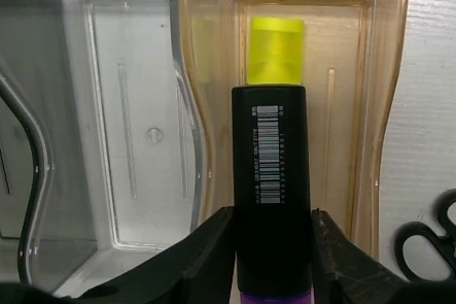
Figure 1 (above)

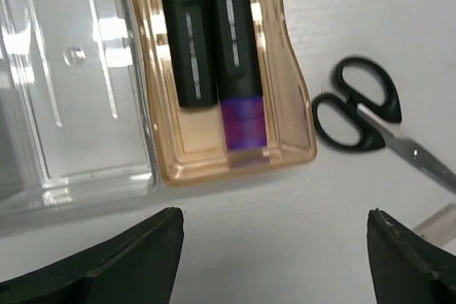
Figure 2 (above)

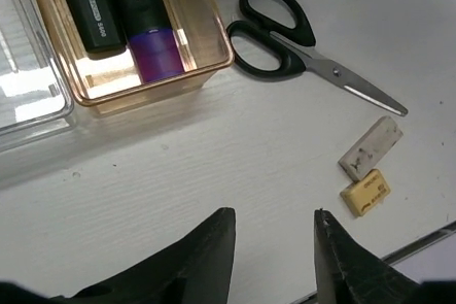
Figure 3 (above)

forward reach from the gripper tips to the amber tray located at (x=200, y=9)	0.136 meters.
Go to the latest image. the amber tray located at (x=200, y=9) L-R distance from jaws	Left by 0.046 meters.
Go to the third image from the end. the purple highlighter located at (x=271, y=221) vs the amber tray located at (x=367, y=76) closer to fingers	The purple highlighter.
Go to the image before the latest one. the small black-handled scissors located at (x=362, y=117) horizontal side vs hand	Right.
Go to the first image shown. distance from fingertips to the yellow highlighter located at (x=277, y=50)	0.084 meters.
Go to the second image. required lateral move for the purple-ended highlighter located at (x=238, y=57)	Left.
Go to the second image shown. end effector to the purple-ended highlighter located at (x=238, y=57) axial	0.125 meters.
